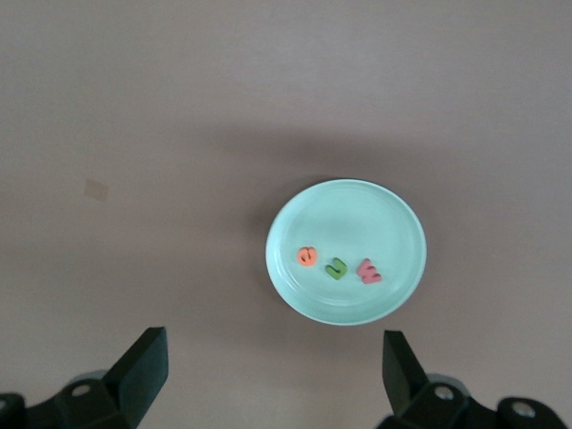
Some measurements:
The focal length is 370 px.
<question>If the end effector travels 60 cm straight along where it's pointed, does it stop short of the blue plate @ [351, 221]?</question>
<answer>No.</answer>
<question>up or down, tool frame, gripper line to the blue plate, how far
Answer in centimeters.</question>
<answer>0.2 up</answer>
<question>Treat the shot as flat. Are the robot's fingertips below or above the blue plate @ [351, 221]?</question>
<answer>Below.</answer>
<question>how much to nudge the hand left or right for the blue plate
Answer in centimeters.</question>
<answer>7.6 right</answer>
